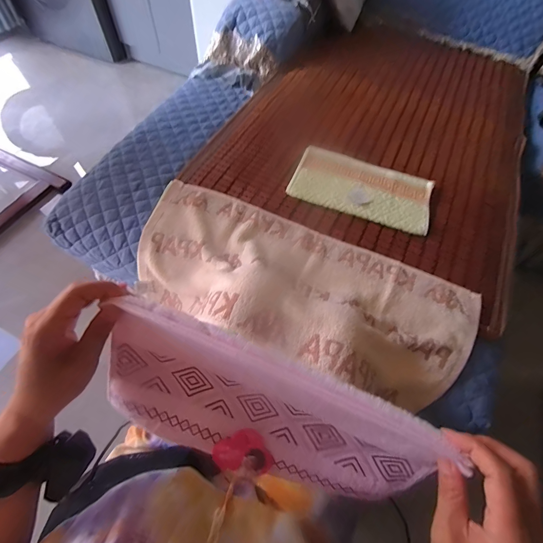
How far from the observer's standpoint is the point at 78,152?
186.0 centimetres

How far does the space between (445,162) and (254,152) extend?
18.64 inches

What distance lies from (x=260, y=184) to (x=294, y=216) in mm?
121

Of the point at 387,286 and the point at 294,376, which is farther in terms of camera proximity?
the point at 387,286

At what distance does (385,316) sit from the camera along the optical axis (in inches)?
22.21

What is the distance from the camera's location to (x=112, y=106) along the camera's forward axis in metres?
1.66

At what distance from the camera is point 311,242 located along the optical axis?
629mm

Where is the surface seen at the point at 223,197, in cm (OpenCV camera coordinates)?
(-10.5, -16.4, 68.0)

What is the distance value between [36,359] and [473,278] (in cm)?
69.6

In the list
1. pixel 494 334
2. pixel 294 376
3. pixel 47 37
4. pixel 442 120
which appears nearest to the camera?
pixel 294 376

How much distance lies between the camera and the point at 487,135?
823 mm

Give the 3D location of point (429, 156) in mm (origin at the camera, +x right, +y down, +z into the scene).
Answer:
(398, -289, 775)

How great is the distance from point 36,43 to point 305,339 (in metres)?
2.06

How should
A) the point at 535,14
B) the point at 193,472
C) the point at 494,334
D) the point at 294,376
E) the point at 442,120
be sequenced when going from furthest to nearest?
1. the point at 535,14
2. the point at 442,120
3. the point at 494,334
4. the point at 193,472
5. the point at 294,376

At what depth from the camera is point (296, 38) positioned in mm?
937

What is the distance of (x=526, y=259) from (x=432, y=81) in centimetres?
64.9

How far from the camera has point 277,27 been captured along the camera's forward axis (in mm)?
892

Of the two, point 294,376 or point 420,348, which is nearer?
point 294,376

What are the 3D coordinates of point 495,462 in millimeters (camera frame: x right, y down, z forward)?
(162, 137, 222)

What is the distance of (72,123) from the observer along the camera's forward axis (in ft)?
5.57

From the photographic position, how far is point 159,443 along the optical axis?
0.43 metres

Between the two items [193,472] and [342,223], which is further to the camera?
[342,223]

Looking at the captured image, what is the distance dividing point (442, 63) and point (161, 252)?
3.535 ft
